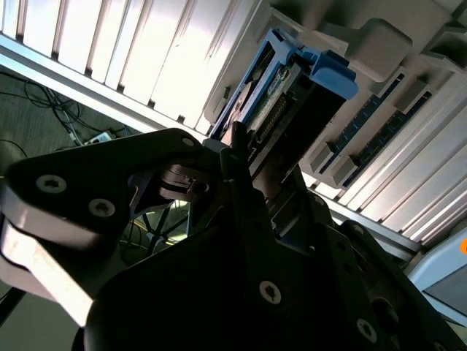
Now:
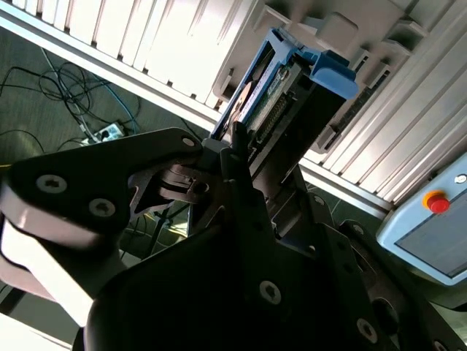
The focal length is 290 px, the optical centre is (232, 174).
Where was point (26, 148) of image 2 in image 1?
[13, 158]
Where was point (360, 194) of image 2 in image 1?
[382, 233]
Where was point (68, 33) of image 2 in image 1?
[21, 42]
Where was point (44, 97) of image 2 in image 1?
[30, 104]
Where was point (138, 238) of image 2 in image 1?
[132, 250]
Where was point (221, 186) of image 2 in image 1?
on the gripper
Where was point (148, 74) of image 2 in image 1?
[123, 93]
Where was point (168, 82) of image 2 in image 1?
[150, 103]
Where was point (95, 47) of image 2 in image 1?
[56, 60]
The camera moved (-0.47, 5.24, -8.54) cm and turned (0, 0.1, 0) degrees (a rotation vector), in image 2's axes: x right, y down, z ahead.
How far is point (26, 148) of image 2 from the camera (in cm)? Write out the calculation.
Match in image 1: (13, 158)
Lens distortion: small
With the camera's turn undone = (13, 158) rotated by (0, -0.1, 0) degrees = (12, 158)
Shift in x = 12 - 26 = -14 px
Pixels from centre = 12 - 232 = -220 px
Depth = (focal length * move right - pixels from centre * move ahead) / shift = (290 * (-0.47) - (-220) * (-8.54)) / (-14) = (-136.3 - 1878.8) / (-14) = -2015.1 / (-14) = 143.9 cm
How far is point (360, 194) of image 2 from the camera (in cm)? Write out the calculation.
Match in image 1: (382, 233)
Lens distortion: small
With the camera's turn undone = (382, 233) rotated by (0, -0.1, 0) degrees = (381, 233)
Shift in y = 233 - 194 = 39 px
Pixels from centre = 233 - 174 = 59 px
Depth = (focal length * move down - pixels from centre * move ahead) / shift = (290 * 5.24 - 59 * (-8.54)) / 39 = (1519.6 - (-503.86)) / 39 = 2023.46 / 39 = 51.9 cm
